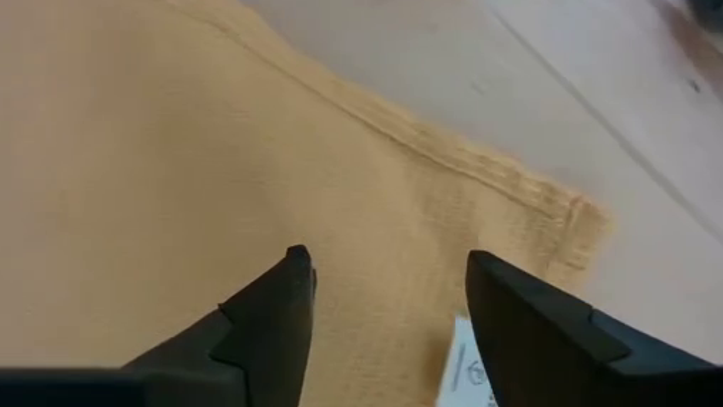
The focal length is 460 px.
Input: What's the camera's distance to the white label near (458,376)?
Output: The white label near (458,376) sits about 15.0 cm away.
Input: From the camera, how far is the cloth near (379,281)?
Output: About 15.0 cm from the camera.
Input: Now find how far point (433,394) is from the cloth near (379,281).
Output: Somewhere around 4.1 cm.
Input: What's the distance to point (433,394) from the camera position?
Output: I'd say 15.0 cm.
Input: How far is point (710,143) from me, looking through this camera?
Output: Depth: 15.8 cm.
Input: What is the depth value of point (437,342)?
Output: About 15.0 cm.
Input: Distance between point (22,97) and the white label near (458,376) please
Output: About 16.5 cm.
